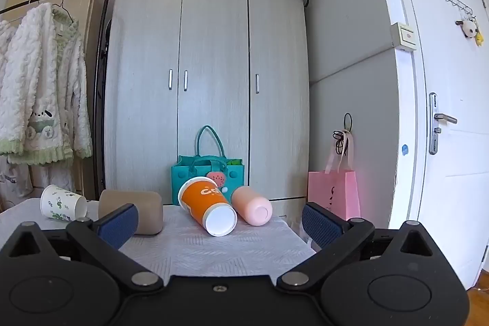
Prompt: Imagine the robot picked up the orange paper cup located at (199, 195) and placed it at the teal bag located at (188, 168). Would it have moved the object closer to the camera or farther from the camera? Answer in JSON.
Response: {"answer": "farther"}

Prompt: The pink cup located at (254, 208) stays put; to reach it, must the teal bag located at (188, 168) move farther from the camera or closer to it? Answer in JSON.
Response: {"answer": "closer"}

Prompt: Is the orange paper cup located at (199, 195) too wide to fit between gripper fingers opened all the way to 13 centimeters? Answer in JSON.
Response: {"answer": false}

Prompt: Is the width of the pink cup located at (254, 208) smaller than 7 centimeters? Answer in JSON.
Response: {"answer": true}

